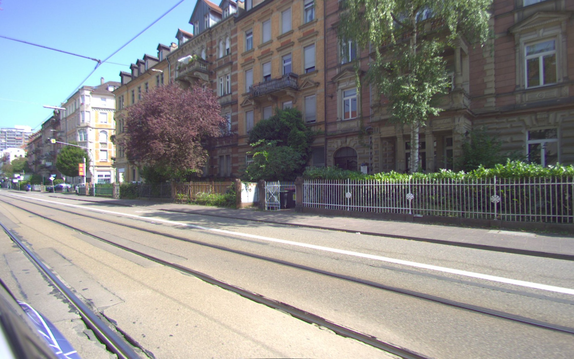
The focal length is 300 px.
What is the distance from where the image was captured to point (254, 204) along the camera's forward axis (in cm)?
1765

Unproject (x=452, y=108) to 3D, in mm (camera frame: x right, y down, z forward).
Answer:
(7368, -2966, 12947)

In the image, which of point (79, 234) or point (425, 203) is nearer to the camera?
point (79, 234)

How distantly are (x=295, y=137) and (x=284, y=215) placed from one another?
8518 millimetres

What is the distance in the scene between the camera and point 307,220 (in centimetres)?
1089

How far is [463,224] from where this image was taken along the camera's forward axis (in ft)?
30.1

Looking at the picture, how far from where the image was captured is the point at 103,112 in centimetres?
6158

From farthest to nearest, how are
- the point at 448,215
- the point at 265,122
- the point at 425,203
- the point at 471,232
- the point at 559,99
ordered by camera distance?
the point at 265,122
the point at 559,99
the point at 425,203
the point at 448,215
the point at 471,232

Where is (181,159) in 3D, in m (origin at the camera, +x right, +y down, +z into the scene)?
(-6.95, -1.28, 20.57)

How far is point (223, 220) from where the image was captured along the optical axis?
37.1ft

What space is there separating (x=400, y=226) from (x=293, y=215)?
4553 millimetres

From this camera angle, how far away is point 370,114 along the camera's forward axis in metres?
17.5

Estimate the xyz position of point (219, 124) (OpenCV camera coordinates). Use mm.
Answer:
(-5221, -4366, 24755)

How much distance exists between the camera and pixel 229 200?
57.0 feet

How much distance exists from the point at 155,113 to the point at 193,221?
1293 centimetres

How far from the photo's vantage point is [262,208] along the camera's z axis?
15142mm

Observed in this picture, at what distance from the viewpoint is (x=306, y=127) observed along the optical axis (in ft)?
68.8

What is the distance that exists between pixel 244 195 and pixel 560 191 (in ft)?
43.6

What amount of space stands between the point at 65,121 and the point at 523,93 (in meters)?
84.7

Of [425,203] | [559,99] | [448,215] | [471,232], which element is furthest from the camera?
[559,99]

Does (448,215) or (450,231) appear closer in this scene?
(450,231)

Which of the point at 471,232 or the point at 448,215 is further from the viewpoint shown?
the point at 448,215

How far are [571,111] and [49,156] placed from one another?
3942 inches
